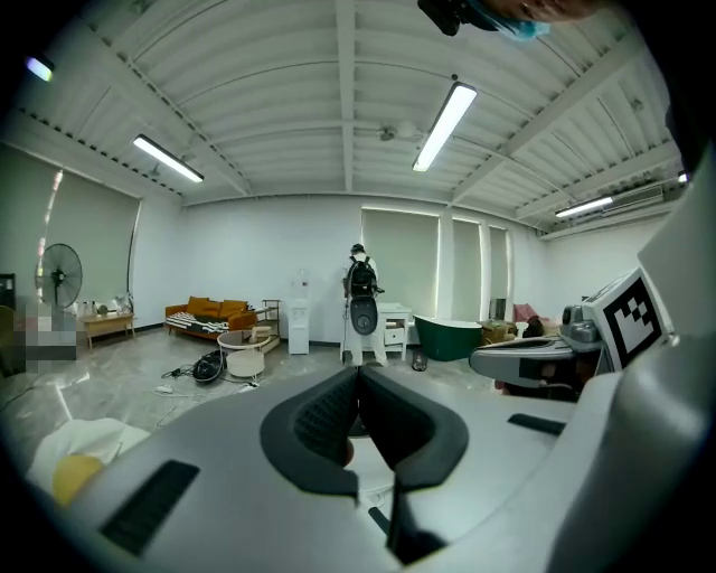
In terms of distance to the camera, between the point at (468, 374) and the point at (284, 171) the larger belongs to the point at (284, 171).
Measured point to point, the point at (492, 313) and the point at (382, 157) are 4.03 m apart.
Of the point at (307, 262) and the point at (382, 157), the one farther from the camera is the point at (307, 262).
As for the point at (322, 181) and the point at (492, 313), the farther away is the point at (492, 313).
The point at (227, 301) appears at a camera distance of 2.80 m.
